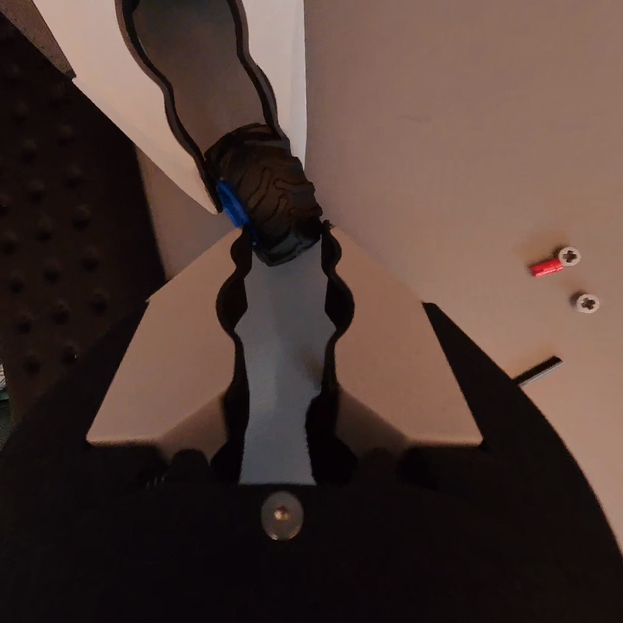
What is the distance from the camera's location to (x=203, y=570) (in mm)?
48

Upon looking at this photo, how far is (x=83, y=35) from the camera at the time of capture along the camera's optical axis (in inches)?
3.58

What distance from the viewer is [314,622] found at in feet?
0.15

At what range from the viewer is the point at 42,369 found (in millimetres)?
182

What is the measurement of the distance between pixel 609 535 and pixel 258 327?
0.14 meters

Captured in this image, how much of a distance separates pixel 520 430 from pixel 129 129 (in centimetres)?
13.4

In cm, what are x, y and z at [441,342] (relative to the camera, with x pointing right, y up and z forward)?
(2.9, -0.6, 8.6)

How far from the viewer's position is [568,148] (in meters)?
0.15

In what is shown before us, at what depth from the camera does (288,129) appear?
12.4cm

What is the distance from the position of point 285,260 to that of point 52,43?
0.10 meters

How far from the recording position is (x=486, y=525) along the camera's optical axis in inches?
2.16

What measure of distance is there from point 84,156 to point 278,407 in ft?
0.52

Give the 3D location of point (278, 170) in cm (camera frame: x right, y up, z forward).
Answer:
(-1.2, 5.0, 12.0)

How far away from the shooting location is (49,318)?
17.8cm

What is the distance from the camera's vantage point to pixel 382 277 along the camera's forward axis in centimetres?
10.4

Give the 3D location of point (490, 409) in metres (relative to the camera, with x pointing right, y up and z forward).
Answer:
(0.033, -0.017, 0.073)

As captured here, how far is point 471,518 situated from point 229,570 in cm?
3.3

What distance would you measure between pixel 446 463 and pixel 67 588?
0.06 m
